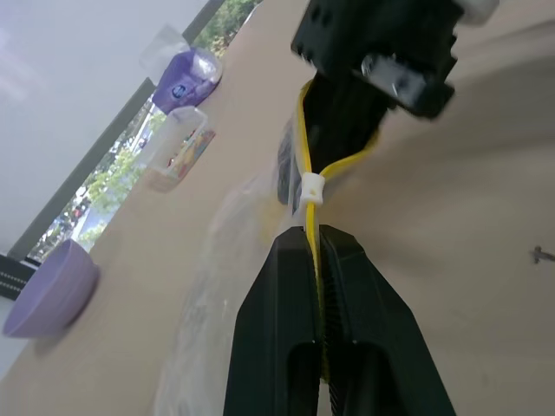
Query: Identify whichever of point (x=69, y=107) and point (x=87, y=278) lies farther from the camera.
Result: Point (x=69, y=107).
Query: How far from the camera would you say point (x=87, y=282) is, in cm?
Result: 39.7 cm.
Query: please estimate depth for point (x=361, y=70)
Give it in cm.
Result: 13.0 cm.
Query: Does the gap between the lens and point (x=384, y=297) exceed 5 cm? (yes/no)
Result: Yes.
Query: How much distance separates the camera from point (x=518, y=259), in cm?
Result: 12.3 cm.
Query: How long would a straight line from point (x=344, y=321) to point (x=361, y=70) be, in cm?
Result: 10.2 cm.
